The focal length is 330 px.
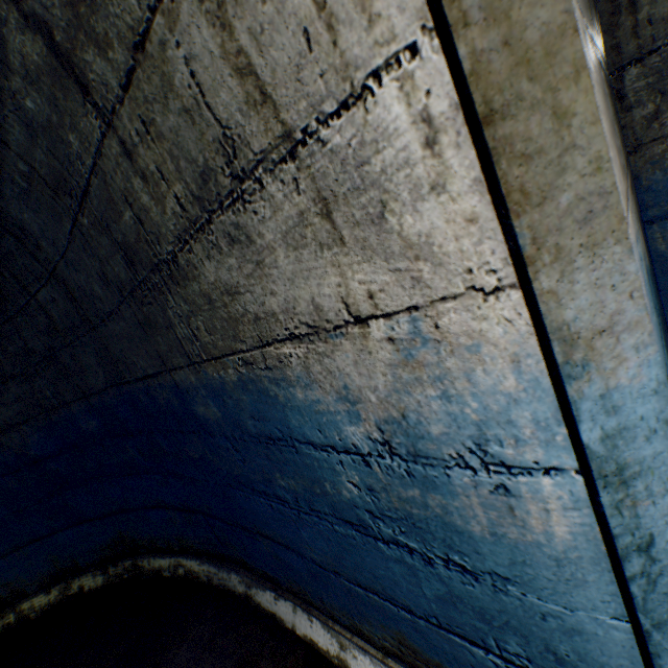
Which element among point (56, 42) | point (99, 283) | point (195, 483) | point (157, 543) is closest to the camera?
point (56, 42)

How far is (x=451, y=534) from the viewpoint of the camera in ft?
2.56

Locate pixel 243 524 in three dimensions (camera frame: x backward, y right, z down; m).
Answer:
(-1.80, -0.49, 1.03)

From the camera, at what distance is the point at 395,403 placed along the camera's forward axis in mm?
701

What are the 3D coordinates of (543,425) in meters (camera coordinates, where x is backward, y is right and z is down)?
(-0.54, 0.34, 0.15)

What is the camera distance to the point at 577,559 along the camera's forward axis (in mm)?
607

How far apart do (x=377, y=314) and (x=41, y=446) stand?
3325 mm

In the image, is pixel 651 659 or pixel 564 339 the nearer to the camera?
pixel 564 339

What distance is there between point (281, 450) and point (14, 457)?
3.02 meters

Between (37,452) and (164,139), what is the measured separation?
10.4 feet

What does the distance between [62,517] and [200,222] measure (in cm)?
343

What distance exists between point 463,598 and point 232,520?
141cm

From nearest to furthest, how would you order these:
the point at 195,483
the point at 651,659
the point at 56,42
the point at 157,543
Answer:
1. the point at 651,659
2. the point at 56,42
3. the point at 195,483
4. the point at 157,543

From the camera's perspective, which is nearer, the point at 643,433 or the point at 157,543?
the point at 643,433

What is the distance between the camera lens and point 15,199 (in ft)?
4.63

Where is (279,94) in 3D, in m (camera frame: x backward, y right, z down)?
(-0.54, -0.09, -0.39)

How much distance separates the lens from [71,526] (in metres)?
2.91

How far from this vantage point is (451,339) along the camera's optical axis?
55 centimetres

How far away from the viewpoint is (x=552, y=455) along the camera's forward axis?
0.55m

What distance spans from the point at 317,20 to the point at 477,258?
0.39 m

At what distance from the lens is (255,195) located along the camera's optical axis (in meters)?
0.68

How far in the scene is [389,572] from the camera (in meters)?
1.05

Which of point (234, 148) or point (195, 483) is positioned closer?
point (234, 148)
